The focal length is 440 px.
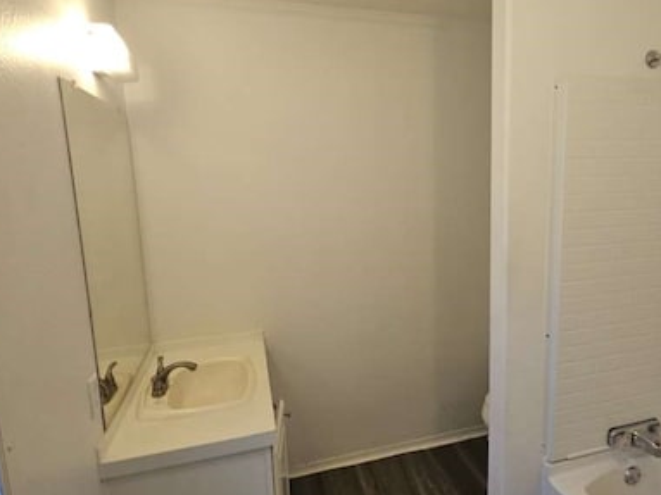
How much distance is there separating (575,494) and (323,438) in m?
1.38

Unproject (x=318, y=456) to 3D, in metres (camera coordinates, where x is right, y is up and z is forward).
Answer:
(-0.05, -1.18, 2.54)

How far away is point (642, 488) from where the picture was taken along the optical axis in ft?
5.34

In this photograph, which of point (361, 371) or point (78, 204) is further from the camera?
point (361, 371)

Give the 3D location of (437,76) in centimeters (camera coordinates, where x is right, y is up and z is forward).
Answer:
(60, 93, 234)

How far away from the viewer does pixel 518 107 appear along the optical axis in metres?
1.45

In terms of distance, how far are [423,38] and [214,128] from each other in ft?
3.86

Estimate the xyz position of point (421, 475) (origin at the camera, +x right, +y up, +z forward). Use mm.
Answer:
(522, -1258, 2407)

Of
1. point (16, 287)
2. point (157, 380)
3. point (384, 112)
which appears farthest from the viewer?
point (384, 112)

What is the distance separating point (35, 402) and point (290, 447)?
5.48ft

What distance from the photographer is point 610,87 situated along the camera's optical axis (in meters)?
1.45

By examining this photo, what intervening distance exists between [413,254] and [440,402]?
3.10 feet

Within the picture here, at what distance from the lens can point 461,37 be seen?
7.62 feet

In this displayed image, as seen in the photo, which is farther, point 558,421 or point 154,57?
point 154,57

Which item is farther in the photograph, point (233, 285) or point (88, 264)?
point (233, 285)

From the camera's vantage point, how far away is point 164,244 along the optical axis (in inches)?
88.3

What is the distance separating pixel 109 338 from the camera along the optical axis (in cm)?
165

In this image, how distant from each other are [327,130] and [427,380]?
5.06 ft

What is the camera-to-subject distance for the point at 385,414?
257cm

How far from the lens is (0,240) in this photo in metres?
1.00

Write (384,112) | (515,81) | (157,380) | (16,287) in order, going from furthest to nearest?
(384,112) → (157,380) → (515,81) → (16,287)

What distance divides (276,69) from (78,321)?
1.44 meters

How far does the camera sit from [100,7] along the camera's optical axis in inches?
73.3
